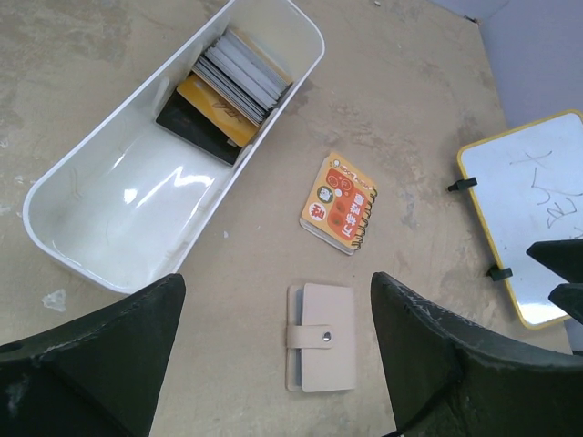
sensor-to-pixel (144, 409) distance = 107mm
estimated depth of pixel (241, 272) = 355mm
less depth (pixel (465, 20) vs pixel (122, 78)) = pixel (122, 78)
pixel (357, 307) camera depth = 415mm
pixel (449, 147) distance from lens = 595mm
pixel (298, 260) observed depth = 391mm
range pixel (122, 78) to pixel (241, 272) = 224mm
Distance (pixel (144, 409), pixel (357, 307)) = 332mm
